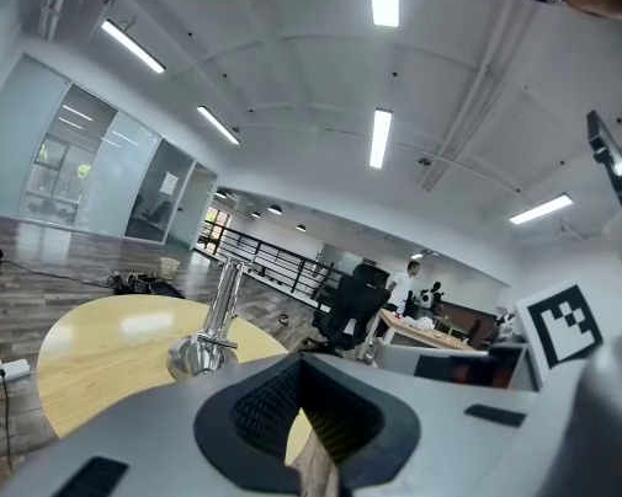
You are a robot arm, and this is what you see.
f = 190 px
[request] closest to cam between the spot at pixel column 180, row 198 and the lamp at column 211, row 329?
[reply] the lamp at column 211, row 329
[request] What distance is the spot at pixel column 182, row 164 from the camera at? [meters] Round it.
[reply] 3.8 m
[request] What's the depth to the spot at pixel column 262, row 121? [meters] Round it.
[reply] 4.0 m
